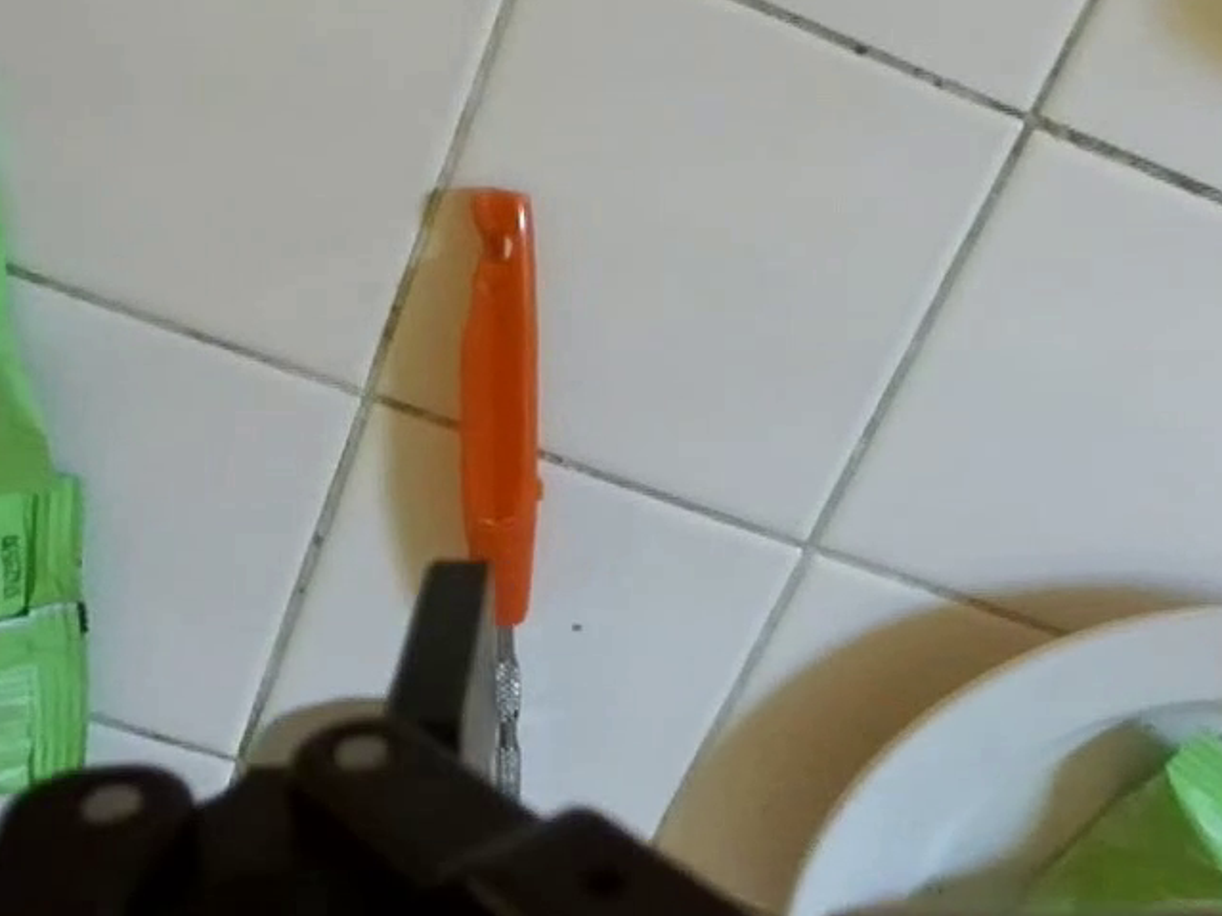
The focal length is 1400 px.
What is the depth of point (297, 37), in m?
0.29
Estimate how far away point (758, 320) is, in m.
0.32
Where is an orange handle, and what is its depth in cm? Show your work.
Location: (496, 356)
Endpoints: (494, 189), (503, 625)
Apparent span = sqrt((503 - 494)^2 + (625 - 189)^2) = 436 px
Actual span ≈ 10.3 cm
Depth = focal length * actual span / apparent span = 1400 * 10.3 / 436 = 33.1 cm
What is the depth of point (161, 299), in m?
0.32
